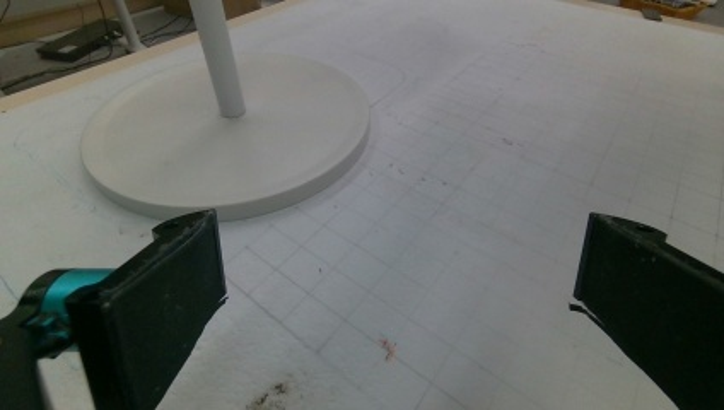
[request] Report the depth value at point x=473, y=28.
[reply] Approximately 48 cm
[request] Measure how far point x=11, y=231 and point x=473, y=28 are from each other.
[reply] Approximately 51 cm
[request] What's the camera depth reading for point x=11, y=231?
[reply] Approximately 21 cm
[request] Find the depth of point x=82, y=260.
[reply] Approximately 20 cm
[request] Find the distance between point x=258, y=325 and the camera.
[reply] Approximately 17 cm
